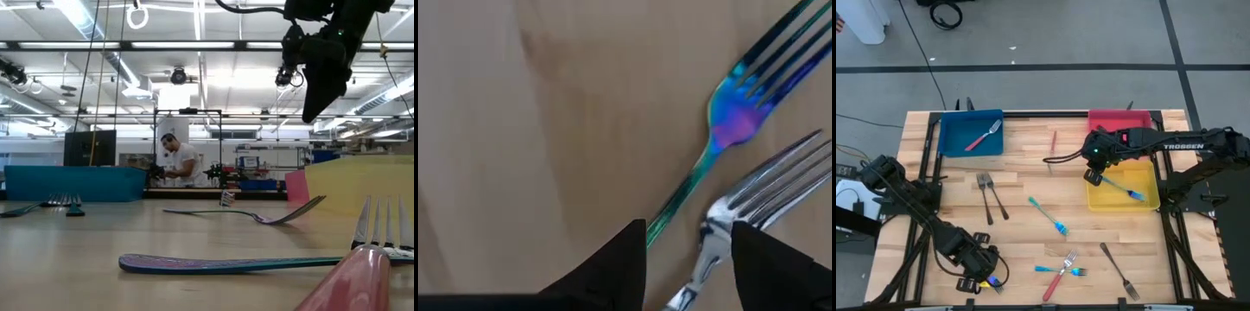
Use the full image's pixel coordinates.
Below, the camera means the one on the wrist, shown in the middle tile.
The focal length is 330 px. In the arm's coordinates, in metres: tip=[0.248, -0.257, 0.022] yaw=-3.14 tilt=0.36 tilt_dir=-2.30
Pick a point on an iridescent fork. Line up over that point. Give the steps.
Iridescent fork: at (737, 107)
Going straight down, the gripper lands at: (672, 220)
Offset right in the picture: about 0.027 m
Offset up in the picture: about 0.048 m
Picture right, in the arm's axes = (cos(yaw), sin(yaw)) = (cos(-3.14), sin(-3.14)) = (-1.000, -0.002)
Picture up, in the arm's axes = (-sin(yaw), cos(yaw)) = (0.002, -1.000)
Move = offset right * picture right + offset up * picture up = 0.027 * (-1.000, -0.002) + 0.048 * (0.002, -1.000) = (-0.027, -0.048) m
New position = tip + move = (0.248, -0.257) + (-0.027, -0.048) = (0.221, -0.305) m
Length of the move = sqrt((-0.027)^2 + (-0.048)^2) = 0.055 m
Lined up already (within 0.02 m)? 0.055 >= 0.02, so no
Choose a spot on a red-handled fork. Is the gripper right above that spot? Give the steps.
Red-handled fork: at (764, 193)
Going straight down, the gripper lands at: (672, 220)
Offset right in the picture: about 0.043 m
Offset up in the picture: about 0.010 m
Picture right, in the arm's axes = (cos(yaw), sin(yaw)) = (cos(-3.14), sin(-3.14)) = (-1.000, -0.002)
Picture up, in the arm's axes = (-sin(yaw), cos(yaw)) = (0.002, -1.000)
Move = offset right * picture right + offset up * picture up = 0.043 * (-1.000, -0.002) + 0.010 * (0.002, -1.000) = (-0.043, -0.010) m
New position = tip + move = (0.248, -0.257) + (-0.043, -0.010) = (0.205, -0.267) m
Length of the move = sqrt((-0.043)^2 + (-0.010)^2) = 0.044 m
Lined up (within 0.02 m)? 0.044 >= 0.02, so no
